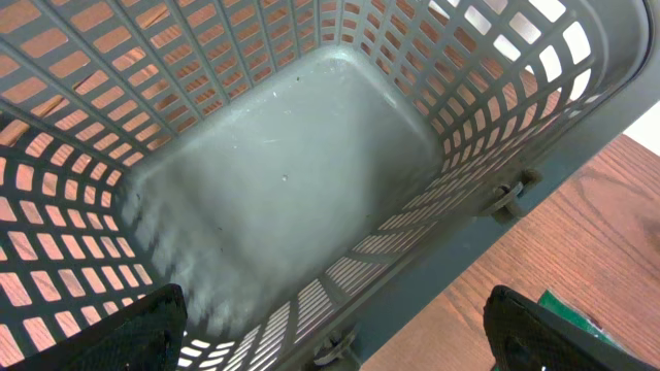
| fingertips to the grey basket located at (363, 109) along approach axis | 35.5 centimetres |
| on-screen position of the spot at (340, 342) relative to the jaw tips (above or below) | below |
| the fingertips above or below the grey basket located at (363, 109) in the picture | below |
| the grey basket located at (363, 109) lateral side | right |
